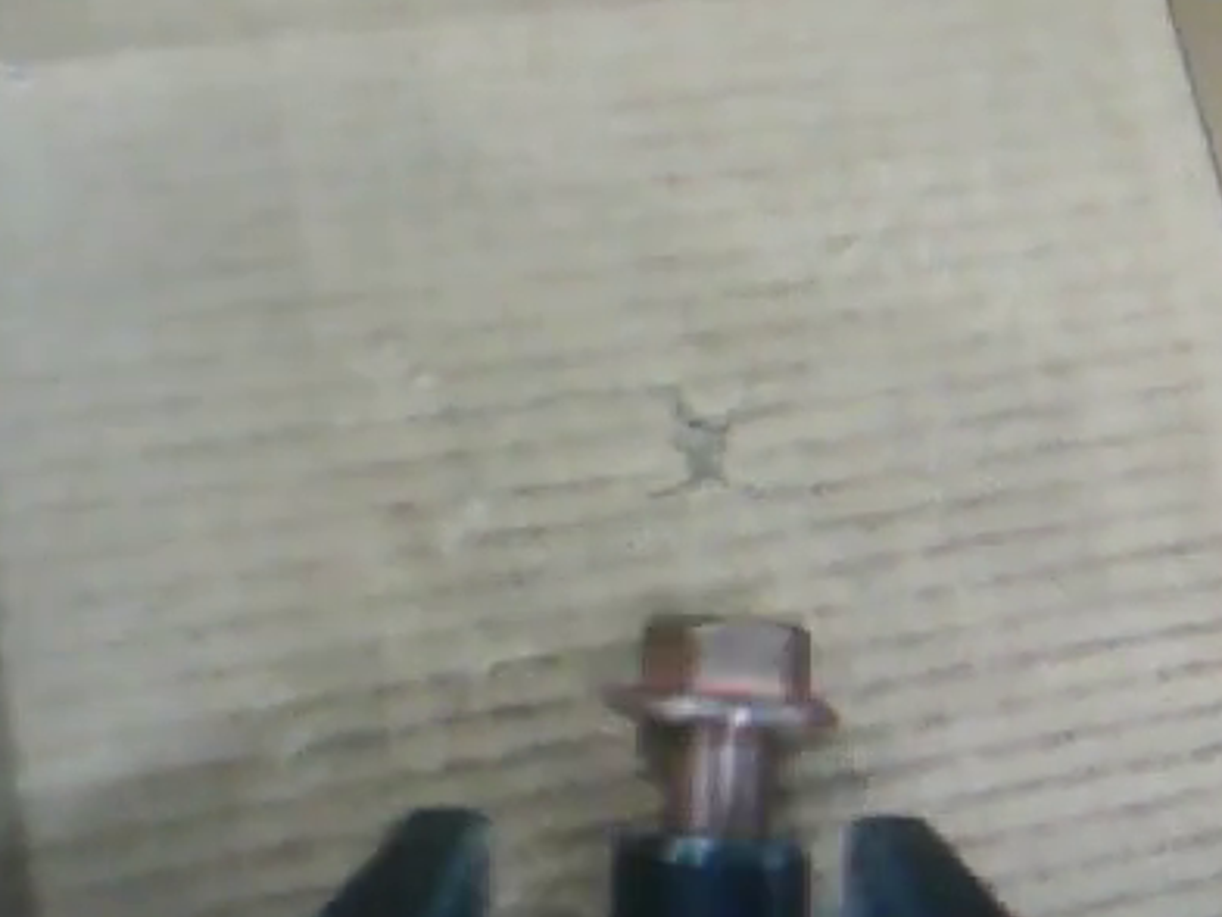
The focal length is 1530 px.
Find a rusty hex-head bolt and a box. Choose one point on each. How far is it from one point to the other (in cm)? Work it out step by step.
Rusty hex-head bolt: pixel (724, 700), depth ~ 13.7 cm
Box: pixel (260, 282), depth ~ 14.8 cm
Difference in the image plane ~ 5.9 cm
Depth difference = 14.8 - 13.7 = 1.1 cm
Distance = sqrt(difference in the image plane**2 + depth difference**2) = sqrt(5.9**2 + 1.1**2) = 6.0 cm
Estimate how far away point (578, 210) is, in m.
0.156
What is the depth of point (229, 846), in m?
0.139
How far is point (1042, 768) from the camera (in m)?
0.156
